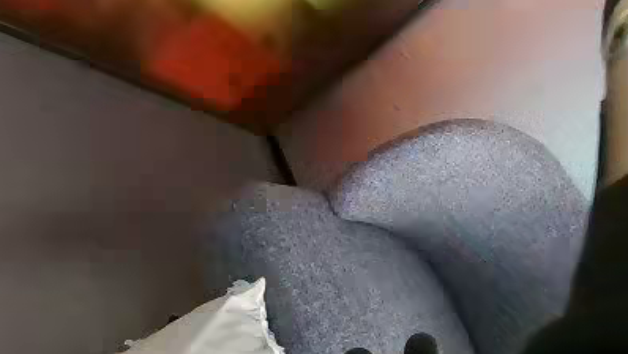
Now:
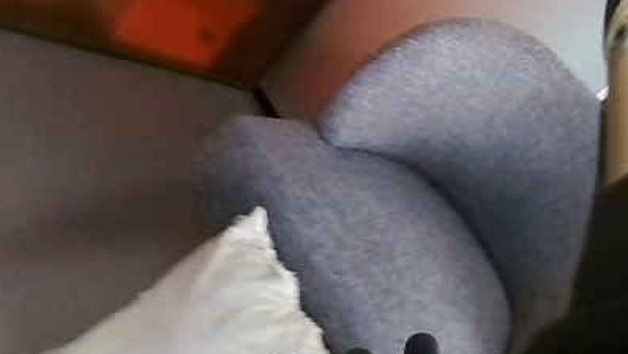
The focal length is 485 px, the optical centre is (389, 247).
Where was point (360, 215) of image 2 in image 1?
[356, 294]
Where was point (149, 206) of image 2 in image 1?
[147, 241]
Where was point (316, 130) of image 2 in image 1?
[327, 202]
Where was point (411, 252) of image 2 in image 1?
[399, 335]
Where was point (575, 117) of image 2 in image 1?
[571, 224]
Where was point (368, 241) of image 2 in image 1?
[360, 322]
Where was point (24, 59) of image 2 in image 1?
[54, 81]
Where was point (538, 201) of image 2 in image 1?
[526, 295]
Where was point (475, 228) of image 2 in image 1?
[462, 310]
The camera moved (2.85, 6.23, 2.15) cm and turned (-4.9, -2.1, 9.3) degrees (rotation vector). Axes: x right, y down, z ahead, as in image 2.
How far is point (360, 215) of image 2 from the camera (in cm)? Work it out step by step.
In image 1: (356, 294)
Lens distortion: small
With the camera's turn undone = (356, 294) rotated by (4.9, 2.1, -9.3) degrees = (378, 256)
Shift in y = 256 - 215 = 41 px
Pixels from centre = 256 - 247 = 9 px
Depth = (focal length × move down - pixels from centre × move ahead) / shift = (485 × 6.23 - 9 × 2.15) / 41 = (3021.55 - 19.35) / 41 = 3002.2 / 41 = 73.2 cm
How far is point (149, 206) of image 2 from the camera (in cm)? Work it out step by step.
In image 1: (147, 241)
Lens distortion: small
With the camera's turn undone = (147, 241) rotated by (4.9, 2.1, -9.3) degrees = (167, 237)
Shift in y = 237 - 206 = 31 px
Pixels from centre = 237 - 247 = -10 px
Depth = (focal length × move down - pixels from centre × move ahead) / shift = (485 × 6.23 - (-10) × 2.15) / 31 = (3021.55 - (-21.5)) / 31 = 3043.05 / 31 = 98.2 cm
